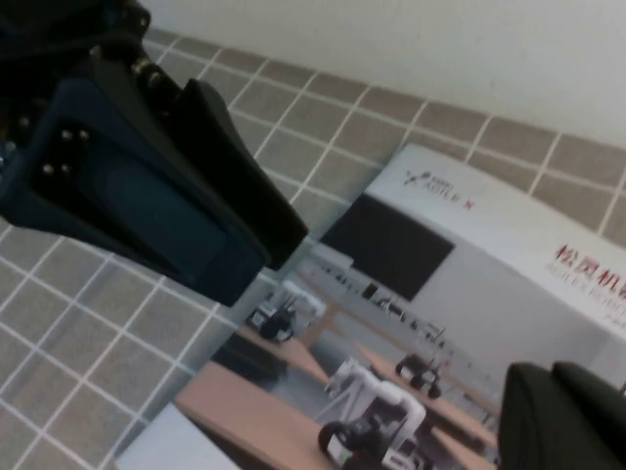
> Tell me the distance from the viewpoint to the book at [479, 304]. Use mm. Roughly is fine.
377
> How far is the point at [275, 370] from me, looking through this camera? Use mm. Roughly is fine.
372
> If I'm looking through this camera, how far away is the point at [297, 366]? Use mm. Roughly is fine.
371
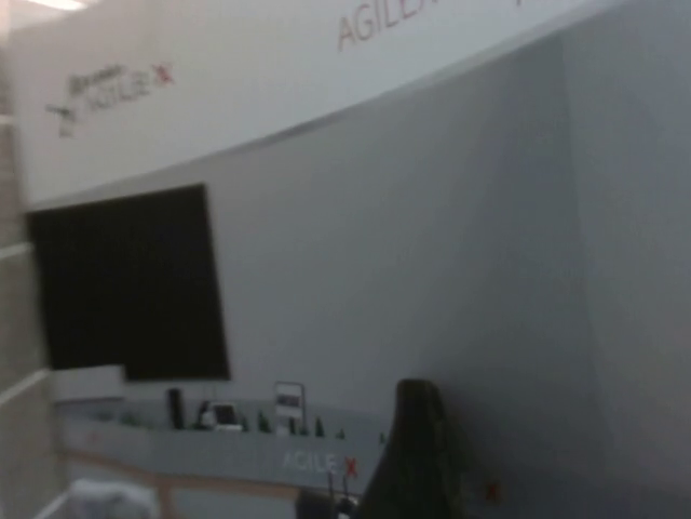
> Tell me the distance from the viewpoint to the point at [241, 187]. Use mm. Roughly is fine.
123
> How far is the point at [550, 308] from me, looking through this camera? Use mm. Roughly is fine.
100
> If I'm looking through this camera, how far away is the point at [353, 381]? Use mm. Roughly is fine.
119
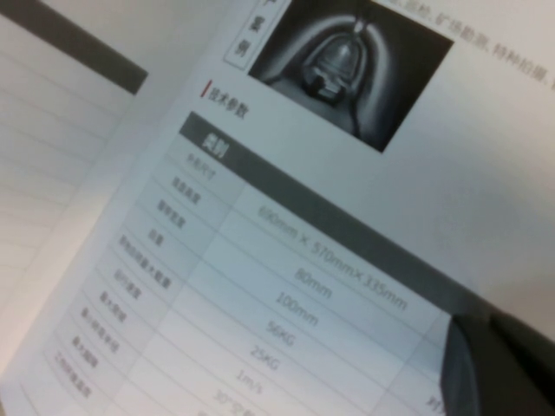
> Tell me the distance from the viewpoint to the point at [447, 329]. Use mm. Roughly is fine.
120
